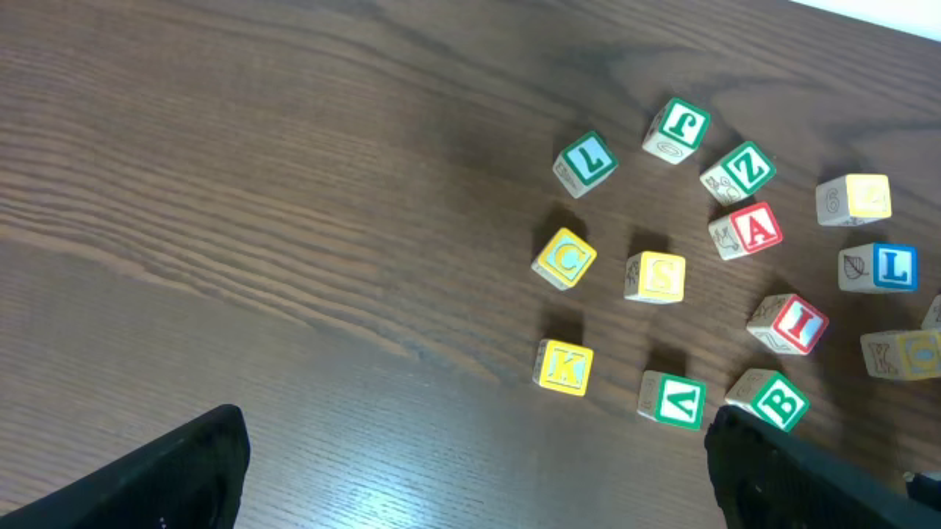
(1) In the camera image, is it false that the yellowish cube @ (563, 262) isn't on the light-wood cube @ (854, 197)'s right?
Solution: no
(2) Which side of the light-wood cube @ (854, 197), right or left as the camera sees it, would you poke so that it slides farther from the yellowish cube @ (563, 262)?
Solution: left
